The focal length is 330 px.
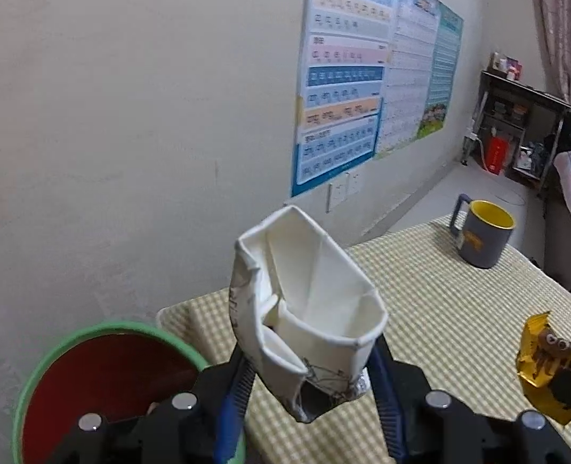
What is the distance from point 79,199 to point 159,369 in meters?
0.232

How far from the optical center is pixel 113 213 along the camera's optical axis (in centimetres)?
40.9

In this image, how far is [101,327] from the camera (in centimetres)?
30.3

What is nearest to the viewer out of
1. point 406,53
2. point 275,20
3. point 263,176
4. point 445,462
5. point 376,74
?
point 445,462

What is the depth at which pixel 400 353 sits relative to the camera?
33.5 centimetres

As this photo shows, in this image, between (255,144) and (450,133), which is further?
(450,133)

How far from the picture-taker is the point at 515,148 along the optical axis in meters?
1.987

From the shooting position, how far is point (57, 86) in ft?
0.906

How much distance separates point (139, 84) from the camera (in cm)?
35.9

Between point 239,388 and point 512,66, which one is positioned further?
point 512,66

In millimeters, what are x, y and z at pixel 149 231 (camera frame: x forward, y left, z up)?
(471, 208, 3)

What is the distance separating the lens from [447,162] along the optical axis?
73.02 inches

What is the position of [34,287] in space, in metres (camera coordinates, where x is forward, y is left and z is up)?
(0.339, 0.337, -0.064)

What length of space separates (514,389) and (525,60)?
104.84 inches

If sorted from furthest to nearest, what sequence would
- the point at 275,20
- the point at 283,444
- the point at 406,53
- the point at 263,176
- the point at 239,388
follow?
the point at 406,53 → the point at 263,176 → the point at 275,20 → the point at 283,444 → the point at 239,388

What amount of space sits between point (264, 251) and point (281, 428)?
0.240 meters

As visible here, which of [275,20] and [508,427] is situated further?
[275,20]

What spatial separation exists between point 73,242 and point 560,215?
1927 mm

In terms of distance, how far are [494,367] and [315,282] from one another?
1.166ft

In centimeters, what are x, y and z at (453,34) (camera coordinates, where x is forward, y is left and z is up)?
(111.3, -70.7, 89.1)

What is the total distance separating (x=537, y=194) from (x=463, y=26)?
140.1 cm

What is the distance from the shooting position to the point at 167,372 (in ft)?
1.069

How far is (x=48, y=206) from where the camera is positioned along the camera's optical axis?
32.6 centimetres
